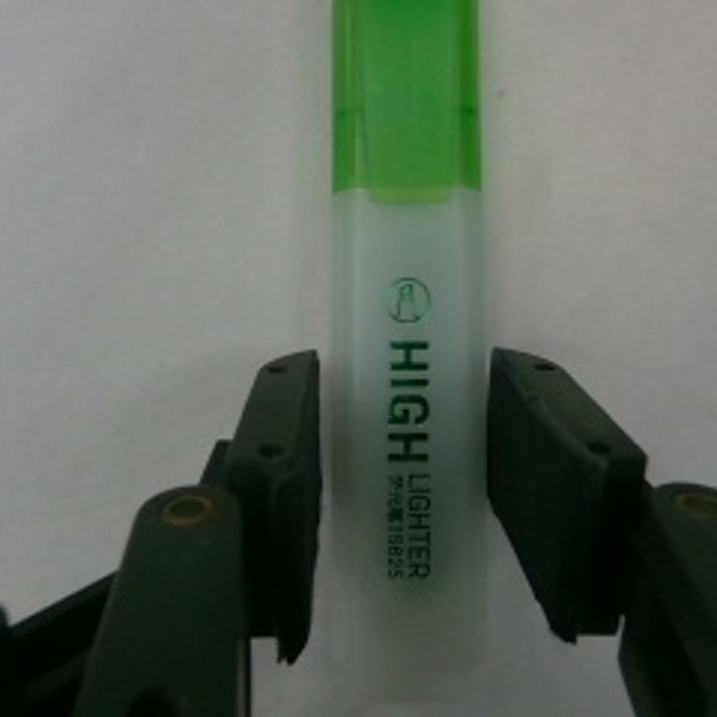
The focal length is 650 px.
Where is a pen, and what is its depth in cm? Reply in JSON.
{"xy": [407, 365], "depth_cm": 10.2}
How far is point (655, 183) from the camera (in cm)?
11.4
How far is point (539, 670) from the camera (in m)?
0.11
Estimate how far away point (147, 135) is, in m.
0.12
